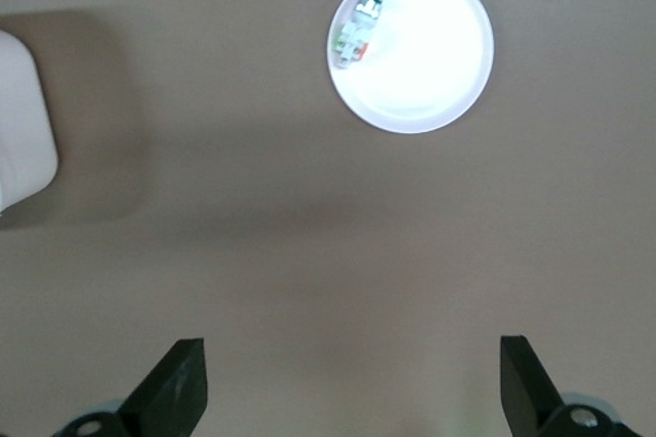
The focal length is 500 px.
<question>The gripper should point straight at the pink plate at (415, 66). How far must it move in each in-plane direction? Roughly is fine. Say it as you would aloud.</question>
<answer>Right by five centimetres and up by twelve centimetres.</answer>
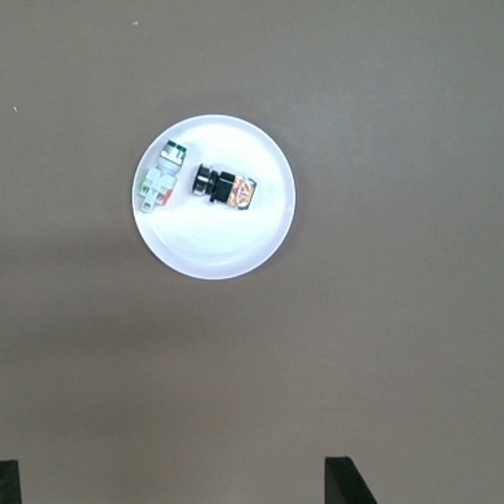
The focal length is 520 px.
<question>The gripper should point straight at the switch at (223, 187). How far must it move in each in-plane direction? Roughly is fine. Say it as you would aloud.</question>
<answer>Right by three centimetres and up by eleven centimetres.</answer>
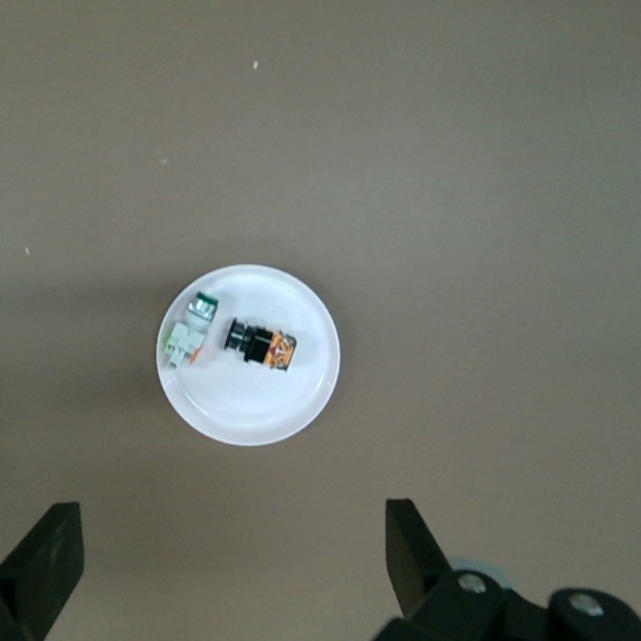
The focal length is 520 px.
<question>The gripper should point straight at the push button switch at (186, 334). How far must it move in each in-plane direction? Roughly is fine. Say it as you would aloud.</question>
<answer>Left by six centimetres and up by one centimetre.</answer>
